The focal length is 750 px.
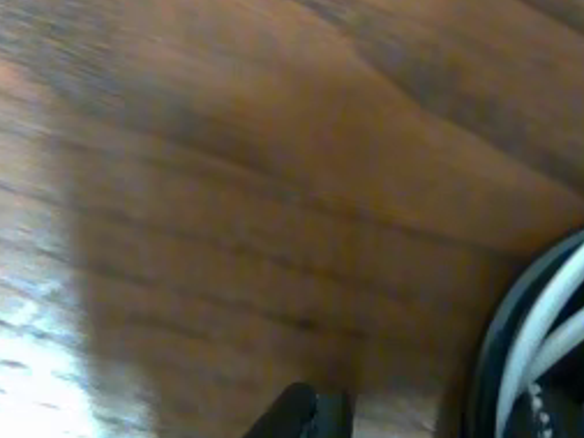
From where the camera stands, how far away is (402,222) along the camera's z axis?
0.09 meters

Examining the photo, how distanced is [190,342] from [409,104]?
0.131 feet

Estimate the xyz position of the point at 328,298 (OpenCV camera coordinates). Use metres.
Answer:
(0.005, 0.010, 0.096)

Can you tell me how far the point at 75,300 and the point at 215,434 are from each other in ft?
0.08

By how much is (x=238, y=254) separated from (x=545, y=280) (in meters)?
0.04

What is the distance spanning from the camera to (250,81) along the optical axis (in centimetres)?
9.0

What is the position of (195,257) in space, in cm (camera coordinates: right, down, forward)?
(-1.1, 0.4, 9.5)

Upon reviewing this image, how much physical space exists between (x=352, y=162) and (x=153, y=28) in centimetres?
2.8

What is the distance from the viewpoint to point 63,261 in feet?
0.31

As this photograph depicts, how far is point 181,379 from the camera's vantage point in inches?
3.89

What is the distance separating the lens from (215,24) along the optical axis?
0.290ft

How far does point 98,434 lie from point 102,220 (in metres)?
0.03

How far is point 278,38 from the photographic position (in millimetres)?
89

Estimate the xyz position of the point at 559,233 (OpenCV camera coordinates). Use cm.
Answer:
(3.5, 0.2, 9.4)

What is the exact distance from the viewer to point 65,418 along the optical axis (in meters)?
0.10

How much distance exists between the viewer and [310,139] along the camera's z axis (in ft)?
0.30

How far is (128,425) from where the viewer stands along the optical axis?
0.329ft
